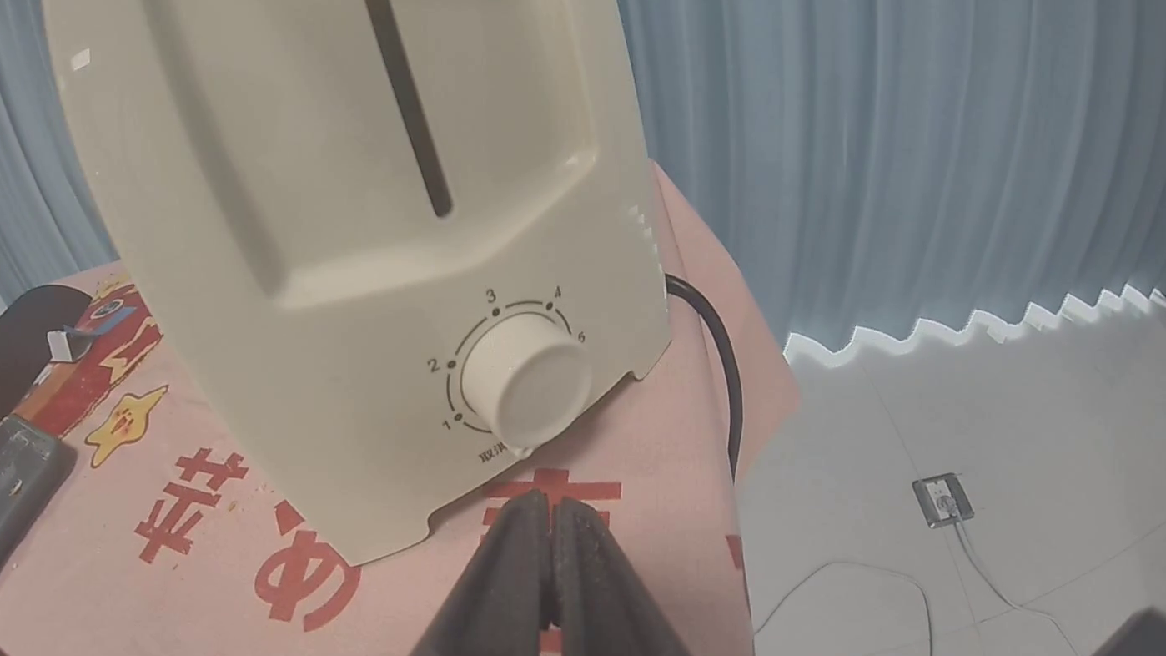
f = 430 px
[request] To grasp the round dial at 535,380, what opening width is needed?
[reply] About 0.026 m.
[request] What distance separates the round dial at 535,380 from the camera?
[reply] 0.091 m, roughly.
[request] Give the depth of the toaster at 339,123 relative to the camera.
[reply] The toaster at 339,123 sits about 0.070 m away.
